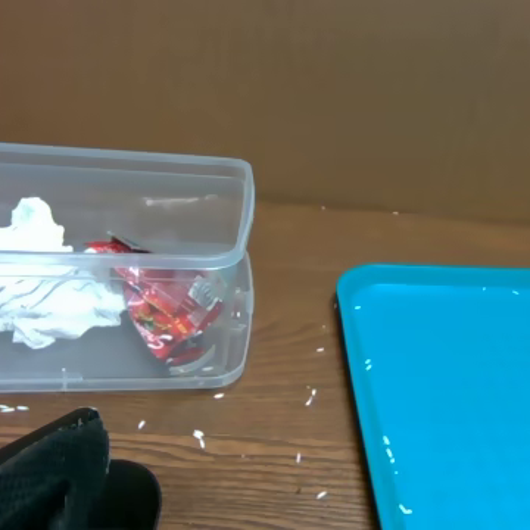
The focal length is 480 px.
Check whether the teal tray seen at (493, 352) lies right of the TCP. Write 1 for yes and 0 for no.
1
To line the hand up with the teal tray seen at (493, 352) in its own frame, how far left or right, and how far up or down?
Right: 128 millimeters and down: 162 millimeters.
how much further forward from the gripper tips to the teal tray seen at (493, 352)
248 millimeters.
